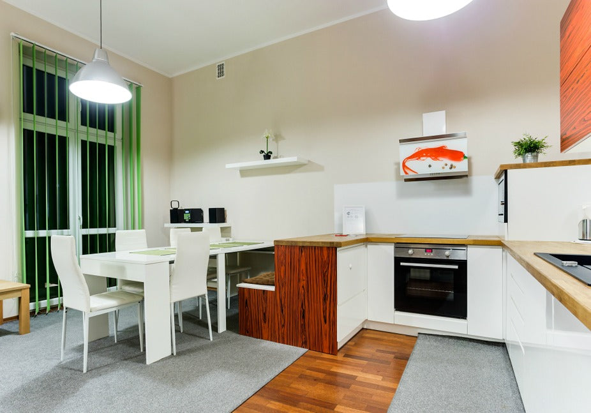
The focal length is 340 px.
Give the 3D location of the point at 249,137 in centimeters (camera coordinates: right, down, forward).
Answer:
(-62, -93, 457)

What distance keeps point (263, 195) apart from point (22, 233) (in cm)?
263

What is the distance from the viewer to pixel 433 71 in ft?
11.1

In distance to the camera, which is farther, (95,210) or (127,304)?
(95,210)

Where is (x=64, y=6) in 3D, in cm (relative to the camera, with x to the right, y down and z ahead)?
(-245, -212, 360)

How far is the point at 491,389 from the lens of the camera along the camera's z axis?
6.47 ft

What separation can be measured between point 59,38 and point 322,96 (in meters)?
3.14

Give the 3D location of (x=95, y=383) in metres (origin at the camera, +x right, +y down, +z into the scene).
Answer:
(-1.23, 1.09, 2.09)

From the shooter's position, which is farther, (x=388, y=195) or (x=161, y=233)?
(x=161, y=233)

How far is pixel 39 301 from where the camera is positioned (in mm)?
3660

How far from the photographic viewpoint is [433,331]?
2812 millimetres

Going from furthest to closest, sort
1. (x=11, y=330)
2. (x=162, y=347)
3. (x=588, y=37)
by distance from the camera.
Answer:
(x=11, y=330)
(x=162, y=347)
(x=588, y=37)

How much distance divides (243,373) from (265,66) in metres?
3.71

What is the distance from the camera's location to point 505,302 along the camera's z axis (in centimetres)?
246

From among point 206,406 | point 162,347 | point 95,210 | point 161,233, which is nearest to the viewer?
point 206,406

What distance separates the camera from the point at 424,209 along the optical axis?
337cm

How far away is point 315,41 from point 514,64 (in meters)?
2.13

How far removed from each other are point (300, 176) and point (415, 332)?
84.2 inches

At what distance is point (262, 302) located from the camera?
2.81m

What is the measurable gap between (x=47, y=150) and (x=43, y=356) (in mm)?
2308

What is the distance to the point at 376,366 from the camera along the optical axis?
230 cm

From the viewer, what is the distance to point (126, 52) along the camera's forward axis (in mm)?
4621

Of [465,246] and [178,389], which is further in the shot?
[465,246]
